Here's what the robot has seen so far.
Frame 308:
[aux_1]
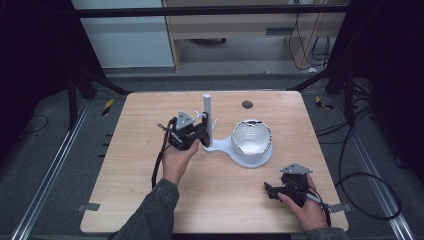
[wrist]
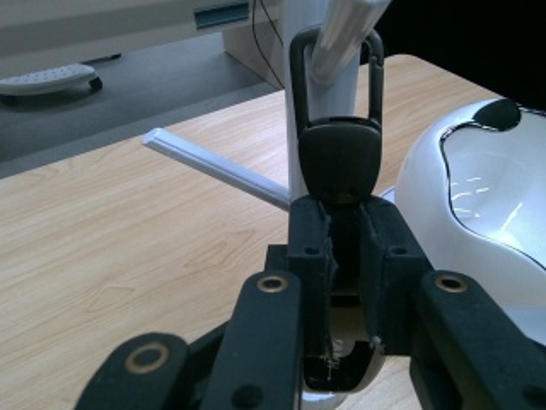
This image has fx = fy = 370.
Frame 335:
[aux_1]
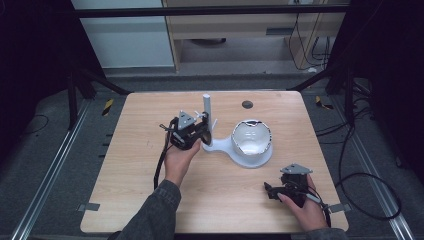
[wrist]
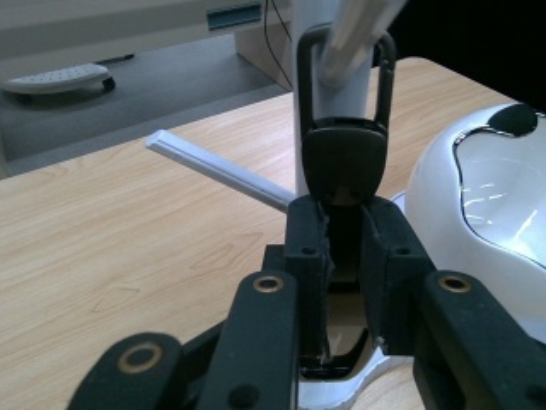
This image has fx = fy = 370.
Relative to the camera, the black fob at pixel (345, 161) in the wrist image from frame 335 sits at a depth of 9.8 cm.
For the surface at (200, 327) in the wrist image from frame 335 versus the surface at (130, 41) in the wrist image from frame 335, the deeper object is the surface at (130, 41) in the wrist image from frame 335.
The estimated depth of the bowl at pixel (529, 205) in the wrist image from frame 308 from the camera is 25.8 cm.
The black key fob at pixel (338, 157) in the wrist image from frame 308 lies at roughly 10.1 cm from the camera.
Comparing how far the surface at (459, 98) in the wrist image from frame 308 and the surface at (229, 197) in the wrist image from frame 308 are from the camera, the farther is the surface at (459, 98) in the wrist image from frame 308.
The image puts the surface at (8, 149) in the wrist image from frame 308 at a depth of 146.2 cm.
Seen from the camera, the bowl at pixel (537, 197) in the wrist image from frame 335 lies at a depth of 25.1 cm.
